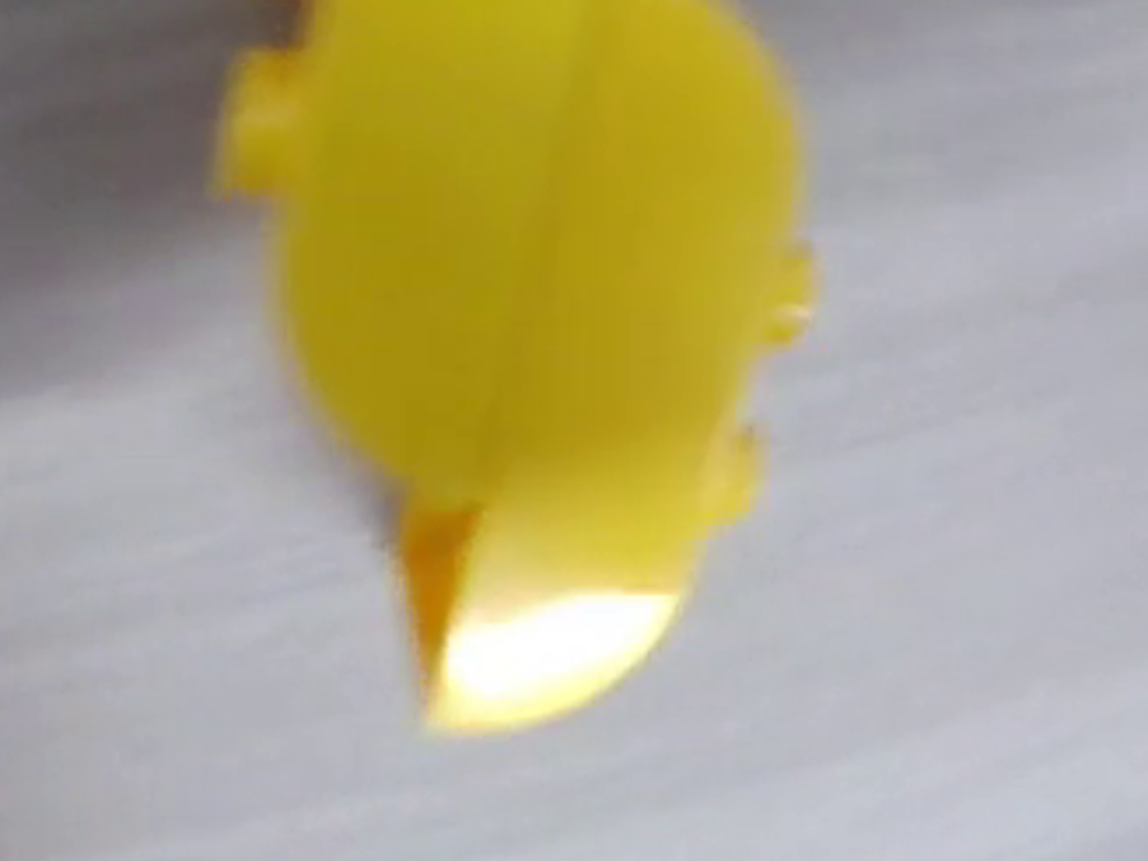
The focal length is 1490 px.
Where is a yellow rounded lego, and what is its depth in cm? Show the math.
Pixel: (526, 211)
Edges: (271, 272), (795, 133)
Apparent size = √((795 − 271)² + (272 − 133)²) = 542 px
True size ≈ 4.0 cm
Depth = focal length × true size ÷ apparent size = 1490 × 4.0 ÷ 542 = 11.0 cm
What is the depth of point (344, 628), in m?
0.149
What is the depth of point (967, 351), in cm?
15.4
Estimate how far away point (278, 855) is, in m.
0.158
